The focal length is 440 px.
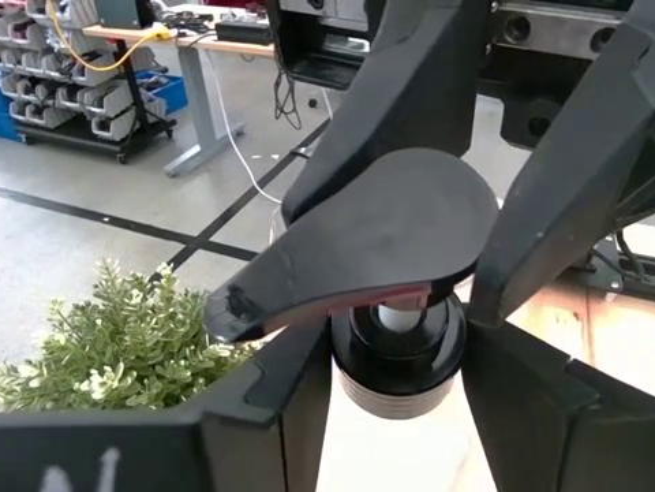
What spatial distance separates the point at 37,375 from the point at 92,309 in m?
0.049

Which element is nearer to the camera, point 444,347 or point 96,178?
point 444,347

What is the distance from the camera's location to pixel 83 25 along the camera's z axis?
229.1 centimetres

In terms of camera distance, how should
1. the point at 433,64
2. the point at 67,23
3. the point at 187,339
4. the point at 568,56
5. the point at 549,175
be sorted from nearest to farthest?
the point at 549,175 < the point at 433,64 < the point at 568,56 < the point at 187,339 < the point at 67,23

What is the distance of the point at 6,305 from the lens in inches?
73.41

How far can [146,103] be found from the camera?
2.926 metres

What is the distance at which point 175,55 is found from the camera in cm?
355.9

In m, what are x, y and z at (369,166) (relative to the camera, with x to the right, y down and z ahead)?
(0.007, -0.013, 0.070)

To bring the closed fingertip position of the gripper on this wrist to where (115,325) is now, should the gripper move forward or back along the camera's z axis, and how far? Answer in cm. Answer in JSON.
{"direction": "forward", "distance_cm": 16.8}

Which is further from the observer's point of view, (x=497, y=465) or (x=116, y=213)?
(x=116, y=213)

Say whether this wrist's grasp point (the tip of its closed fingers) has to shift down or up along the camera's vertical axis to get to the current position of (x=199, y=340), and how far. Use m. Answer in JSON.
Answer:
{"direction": "down", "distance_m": 0.041}

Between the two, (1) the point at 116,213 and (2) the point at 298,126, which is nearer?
(1) the point at 116,213

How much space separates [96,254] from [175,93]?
5.254ft

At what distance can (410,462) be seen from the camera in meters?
0.402

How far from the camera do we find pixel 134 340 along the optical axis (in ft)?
0.885

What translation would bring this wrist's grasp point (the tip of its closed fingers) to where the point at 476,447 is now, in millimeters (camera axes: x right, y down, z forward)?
(124, 171, 299)

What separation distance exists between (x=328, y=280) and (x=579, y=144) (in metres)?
0.040

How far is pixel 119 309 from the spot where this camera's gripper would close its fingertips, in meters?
0.235

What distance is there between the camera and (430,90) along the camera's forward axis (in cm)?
8.2

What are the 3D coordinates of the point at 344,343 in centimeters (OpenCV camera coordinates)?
(0.4, 2.0, 9.1)

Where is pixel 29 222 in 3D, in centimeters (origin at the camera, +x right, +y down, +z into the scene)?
(-151.4, -12.1, 234.3)

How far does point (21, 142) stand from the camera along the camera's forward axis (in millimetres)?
3103

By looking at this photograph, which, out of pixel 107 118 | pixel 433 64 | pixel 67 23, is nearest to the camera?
pixel 433 64

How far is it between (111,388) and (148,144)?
10.099 ft

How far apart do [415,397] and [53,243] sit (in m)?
2.478

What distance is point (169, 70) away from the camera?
3382 mm

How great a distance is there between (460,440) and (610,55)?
16.55 inches
